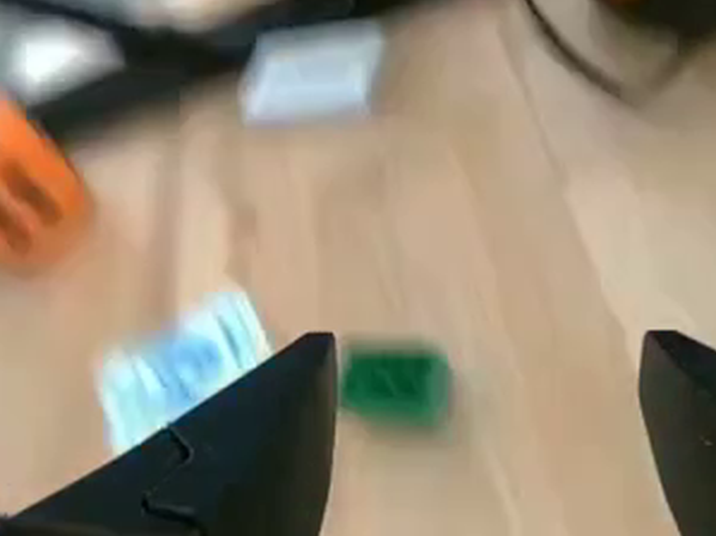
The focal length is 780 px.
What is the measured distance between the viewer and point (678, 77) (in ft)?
1.38

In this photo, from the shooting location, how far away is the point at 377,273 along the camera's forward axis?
42.4 centimetres

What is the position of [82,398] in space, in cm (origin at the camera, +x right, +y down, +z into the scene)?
(-15.6, 7.4, 45.7)

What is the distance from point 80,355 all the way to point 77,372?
0.039 feet

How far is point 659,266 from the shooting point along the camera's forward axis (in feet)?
1.17

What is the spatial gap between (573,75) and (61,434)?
0.36 metres

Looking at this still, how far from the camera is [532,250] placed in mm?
392

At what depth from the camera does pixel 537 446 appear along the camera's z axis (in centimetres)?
33.1

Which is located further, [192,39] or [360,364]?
[192,39]

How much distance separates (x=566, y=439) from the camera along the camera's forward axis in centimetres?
32.8

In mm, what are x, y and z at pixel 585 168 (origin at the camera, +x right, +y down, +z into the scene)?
(123, -54, 408)

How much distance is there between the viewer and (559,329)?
14.16 inches

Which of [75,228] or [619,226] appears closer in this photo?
[619,226]

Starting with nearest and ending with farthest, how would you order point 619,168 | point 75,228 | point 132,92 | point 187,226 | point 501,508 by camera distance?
1. point 501,508
2. point 619,168
3. point 187,226
4. point 75,228
5. point 132,92

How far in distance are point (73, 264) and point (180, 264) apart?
91 millimetres

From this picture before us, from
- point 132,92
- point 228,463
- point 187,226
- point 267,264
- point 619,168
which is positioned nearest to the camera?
point 228,463

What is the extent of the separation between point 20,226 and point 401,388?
316 mm

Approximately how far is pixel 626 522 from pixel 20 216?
0.42 m

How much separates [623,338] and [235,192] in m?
0.27

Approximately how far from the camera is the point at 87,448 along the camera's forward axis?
0.43 metres

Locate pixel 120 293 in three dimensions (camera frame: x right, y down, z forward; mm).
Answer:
(-148, 15, 497)

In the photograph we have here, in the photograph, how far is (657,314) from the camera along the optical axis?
1.127ft

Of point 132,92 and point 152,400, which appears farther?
point 132,92
